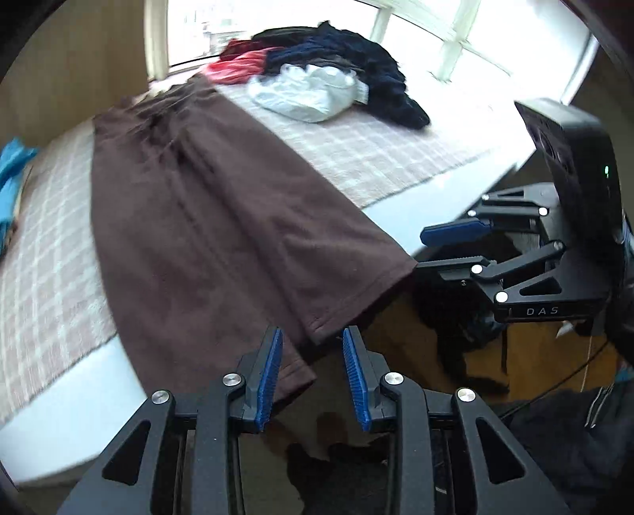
Question: What is the direct line distance between the point at (452, 354) and the point at (136, 299), in inches?
Answer: 29.4

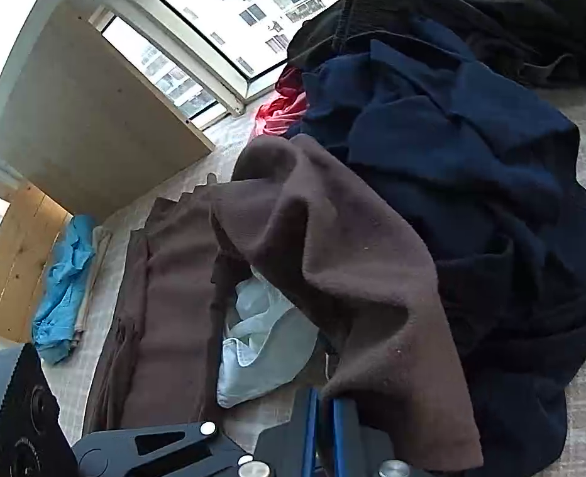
Question: What is the direct line distance between the point at (358, 48) and the point at (537, 431), in inches?
Answer: 10.8

